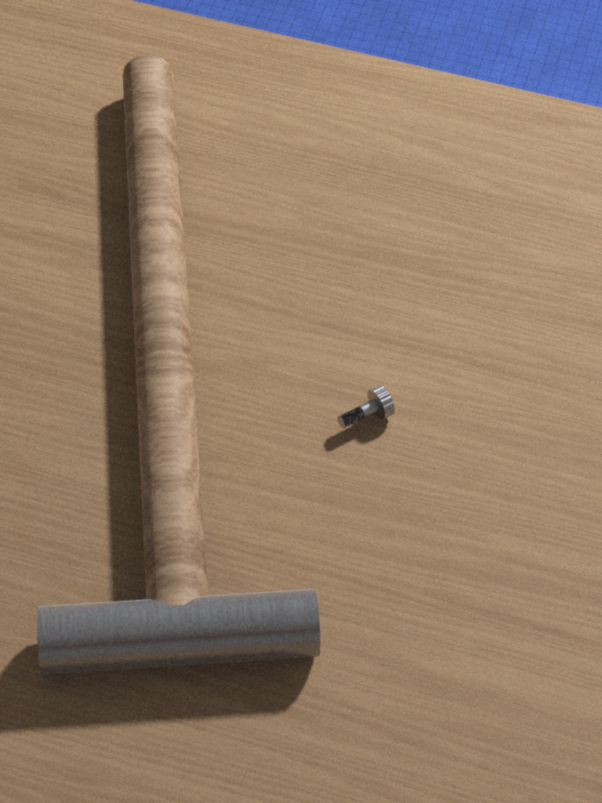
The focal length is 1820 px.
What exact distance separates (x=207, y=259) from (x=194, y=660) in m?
0.217

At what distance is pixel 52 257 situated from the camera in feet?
2.788

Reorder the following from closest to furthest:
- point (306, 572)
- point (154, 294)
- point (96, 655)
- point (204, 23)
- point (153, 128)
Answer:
point (96, 655)
point (306, 572)
point (154, 294)
point (153, 128)
point (204, 23)

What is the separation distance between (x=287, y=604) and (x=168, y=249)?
0.191 meters

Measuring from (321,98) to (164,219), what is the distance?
0.130 meters

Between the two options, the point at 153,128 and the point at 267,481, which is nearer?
the point at 267,481

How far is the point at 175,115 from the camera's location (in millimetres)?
884

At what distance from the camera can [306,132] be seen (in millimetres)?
901

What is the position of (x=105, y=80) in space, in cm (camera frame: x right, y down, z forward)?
(-9.9, -16.2, 91.8)

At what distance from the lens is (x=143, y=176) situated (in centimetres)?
84.8

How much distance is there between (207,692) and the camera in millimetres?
722

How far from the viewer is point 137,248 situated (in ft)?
2.712

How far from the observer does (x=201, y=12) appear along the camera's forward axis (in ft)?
7.478

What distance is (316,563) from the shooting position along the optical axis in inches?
29.84

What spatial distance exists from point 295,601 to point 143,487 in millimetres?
87

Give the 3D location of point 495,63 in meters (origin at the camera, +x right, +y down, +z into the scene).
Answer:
(0.240, -0.416, 2.240)

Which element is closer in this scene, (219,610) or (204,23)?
(219,610)

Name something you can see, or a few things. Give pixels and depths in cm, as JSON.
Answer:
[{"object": "hammer", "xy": [168, 452], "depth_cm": 75.8}]
